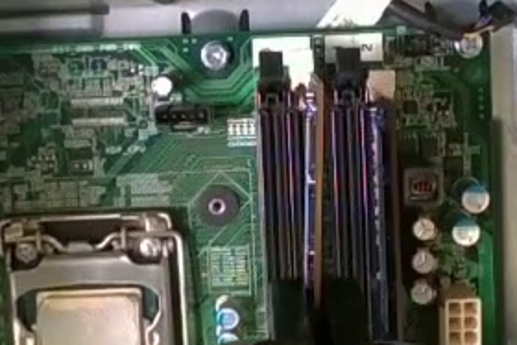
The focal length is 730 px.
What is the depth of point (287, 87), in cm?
19.6
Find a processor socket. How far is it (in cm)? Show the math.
Location: (98, 281)
Endpoints: (12, 311), (188, 289)
Size in the image = sqrt((188 - 12)**2 + (311 - 289)**2) = 177 px
Actual size ~ 5.1 cm
Depth = focal length * actual size / size in the image = 730 * 5.1 / 177 = 21.0 cm
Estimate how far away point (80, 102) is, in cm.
21.0
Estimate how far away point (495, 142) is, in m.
0.22
